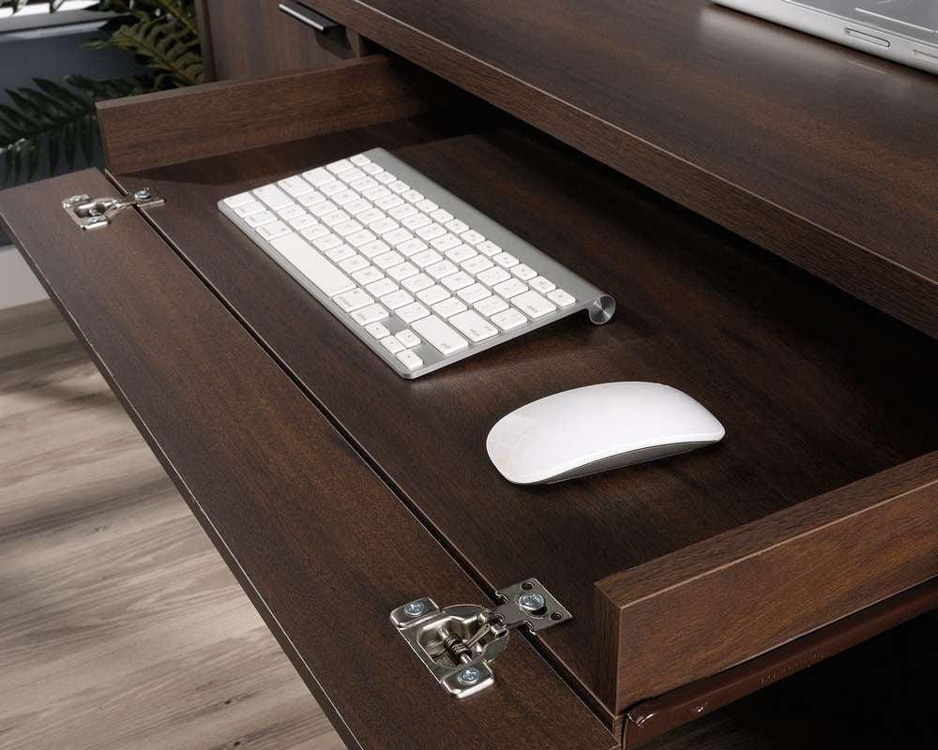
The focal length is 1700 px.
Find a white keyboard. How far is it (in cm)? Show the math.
Location: (407, 261)
Edges: (224, 199), (607, 320)
Size in pixels = sqrt((607 - 224)^2 + (320 - 199)^2) = 402 px
True size ≈ 23.8 cm
Distance = focal length * true size / size in pixels = 1700 * 23.8 / 402 = 100.6 cm
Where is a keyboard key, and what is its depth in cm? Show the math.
Location: (312, 264)
Edges: (276, 239), (347, 291)
Size in pixels = sqrt((347 - 276)^2 + (291 - 239)^2) = 88 px
True size ≈ 5.3 cm
Distance = focal length * true size / size in pixels = 1700 * 5.3 / 88 = 102.4 cm
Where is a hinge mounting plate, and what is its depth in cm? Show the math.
Location: (474, 633)
Edges: (414, 652), (562, 605)
Size in pixels = sqrt((562 - 414)^2 + (652 - 605)^2) = 155 px
True size ≈ 7.0 cm
Distance = focal length * true size / size in pixels = 1700 * 7.0 / 155 = 76.8 cm
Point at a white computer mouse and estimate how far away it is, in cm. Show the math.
Location: (597, 431)
Edges: (487, 448), (712, 414)
Size in pixels = sqrt((712 - 487)^2 + (448 - 414)^2) = 228 px
True size ≈ 11.3 cm
Distance = focal length * true size / size in pixels = 1700 * 11.3 / 228 = 84.3 cm
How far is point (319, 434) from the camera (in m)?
0.87
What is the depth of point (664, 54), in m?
1.06
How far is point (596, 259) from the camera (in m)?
1.03
